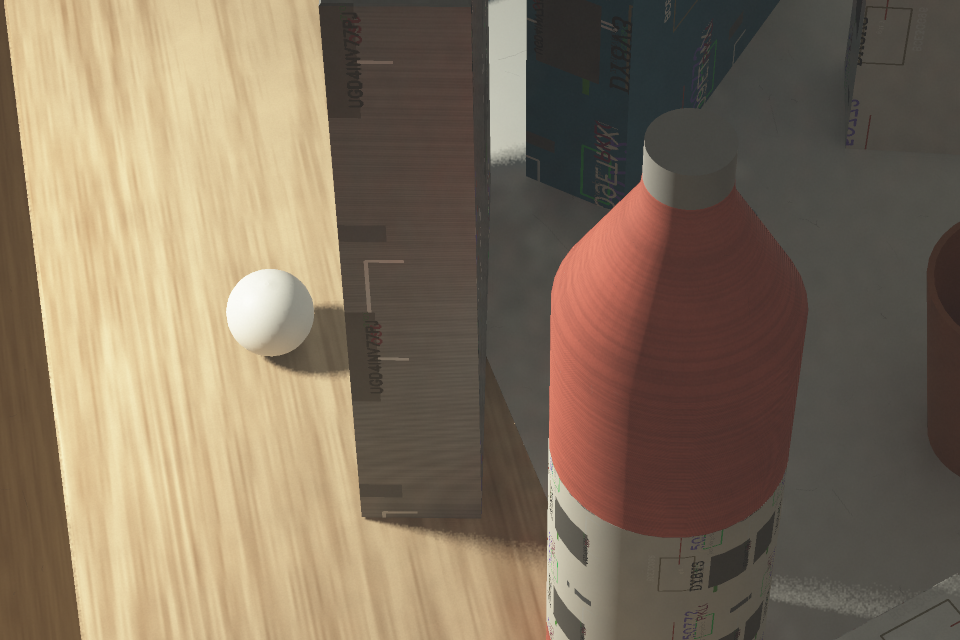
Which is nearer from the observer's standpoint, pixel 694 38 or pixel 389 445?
pixel 389 445

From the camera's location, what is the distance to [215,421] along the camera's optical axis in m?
1.113

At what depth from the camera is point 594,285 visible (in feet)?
2.705

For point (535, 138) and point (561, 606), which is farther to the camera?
point (535, 138)

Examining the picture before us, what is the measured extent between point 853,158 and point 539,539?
274mm

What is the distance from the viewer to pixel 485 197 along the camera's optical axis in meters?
1.093

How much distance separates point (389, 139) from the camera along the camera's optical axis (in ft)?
2.941

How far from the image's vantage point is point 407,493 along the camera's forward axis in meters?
1.062

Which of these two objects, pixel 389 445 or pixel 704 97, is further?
pixel 704 97

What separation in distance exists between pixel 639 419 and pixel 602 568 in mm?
96

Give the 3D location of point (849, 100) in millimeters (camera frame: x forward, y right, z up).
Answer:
(1206, 180, 107)

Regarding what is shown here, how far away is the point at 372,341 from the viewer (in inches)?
38.76

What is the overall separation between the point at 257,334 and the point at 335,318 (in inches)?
2.06

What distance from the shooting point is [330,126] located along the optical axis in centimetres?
89.2

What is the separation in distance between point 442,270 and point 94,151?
33.0 centimetres

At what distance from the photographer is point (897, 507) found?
1.077 metres

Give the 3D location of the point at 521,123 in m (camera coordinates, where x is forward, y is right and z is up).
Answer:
(1.230, 0.021, 0.097)
